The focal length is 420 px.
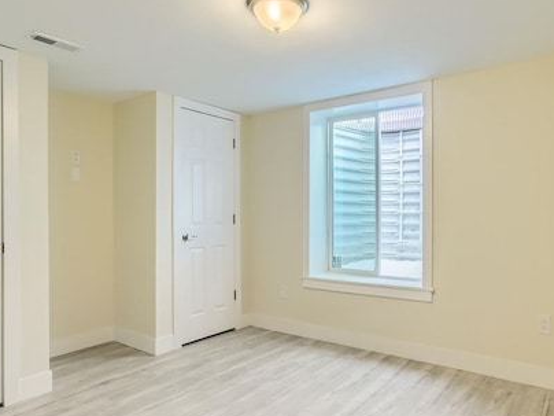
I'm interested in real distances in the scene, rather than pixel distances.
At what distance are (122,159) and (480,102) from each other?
300 cm

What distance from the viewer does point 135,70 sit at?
3105 millimetres

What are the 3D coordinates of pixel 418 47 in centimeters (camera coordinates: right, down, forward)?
(88, -99, 256)

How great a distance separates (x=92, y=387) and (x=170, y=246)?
3.99ft

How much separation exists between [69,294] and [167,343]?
932 mm

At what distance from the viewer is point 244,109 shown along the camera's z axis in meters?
4.18

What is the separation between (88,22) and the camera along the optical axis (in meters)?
2.36

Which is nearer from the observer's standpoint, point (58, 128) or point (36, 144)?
point (36, 144)

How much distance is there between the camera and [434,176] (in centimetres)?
317

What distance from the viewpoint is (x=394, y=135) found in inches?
146

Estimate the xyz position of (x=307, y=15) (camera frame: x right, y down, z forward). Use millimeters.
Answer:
(168, -995, 2206)

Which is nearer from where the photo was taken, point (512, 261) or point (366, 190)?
point (512, 261)

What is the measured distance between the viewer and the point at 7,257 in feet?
8.82

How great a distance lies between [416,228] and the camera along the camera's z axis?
356cm

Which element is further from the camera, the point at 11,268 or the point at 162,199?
the point at 162,199

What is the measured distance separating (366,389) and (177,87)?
2681mm

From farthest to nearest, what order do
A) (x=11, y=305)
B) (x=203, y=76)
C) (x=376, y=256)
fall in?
(x=376, y=256) > (x=203, y=76) > (x=11, y=305)

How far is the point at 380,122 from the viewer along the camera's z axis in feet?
12.5

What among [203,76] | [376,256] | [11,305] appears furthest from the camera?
[376,256]

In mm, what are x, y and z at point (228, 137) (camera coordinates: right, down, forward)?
(-463, -685, 4225)

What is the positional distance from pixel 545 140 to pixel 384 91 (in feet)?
4.21

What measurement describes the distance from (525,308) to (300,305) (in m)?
1.96

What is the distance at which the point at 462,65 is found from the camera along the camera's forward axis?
2.86 metres
